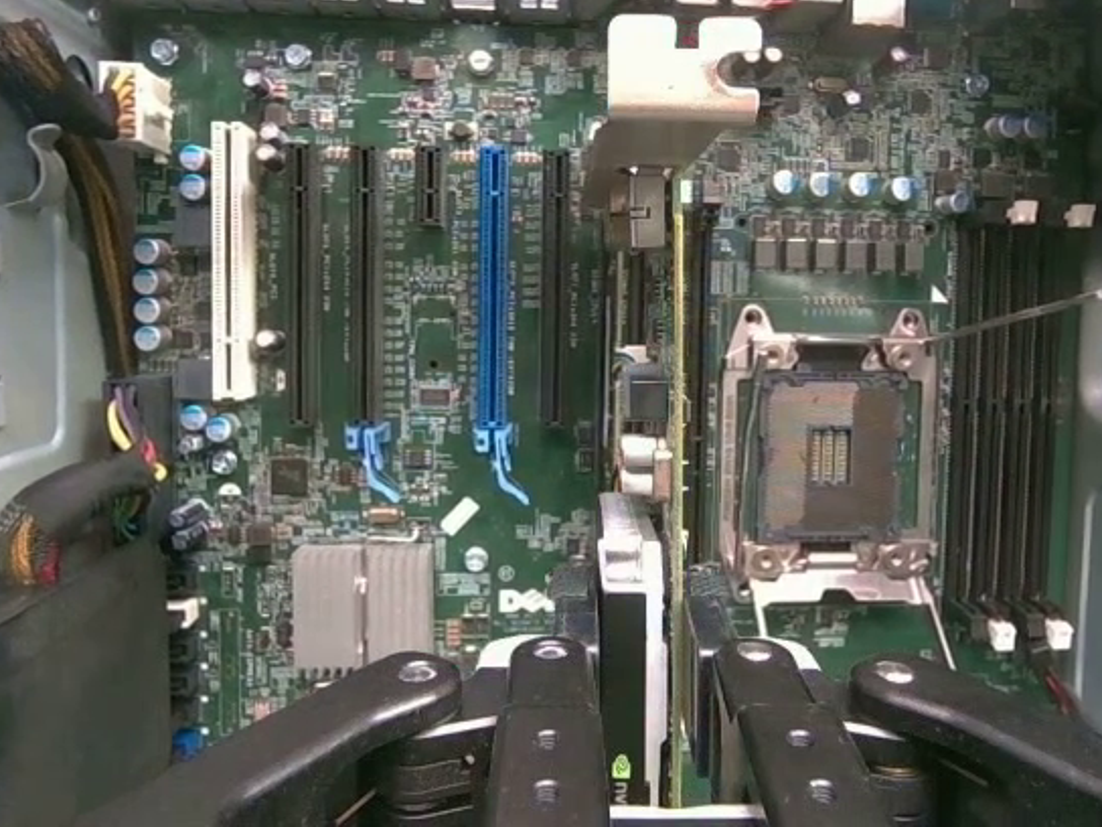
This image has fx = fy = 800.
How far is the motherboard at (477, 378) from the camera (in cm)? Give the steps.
True size ≈ 26.2 cm
Edge pixels: (175, 379), (955, 377)
Size in pixels = √((955 − 175)² + (379 − 377)²) = 780 px
Depth = focal length × true size / size in pixels = 800 × 26.2 / 780 = 26.9 cm
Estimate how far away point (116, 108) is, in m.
0.214
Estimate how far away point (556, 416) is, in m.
0.260
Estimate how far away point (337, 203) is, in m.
0.260
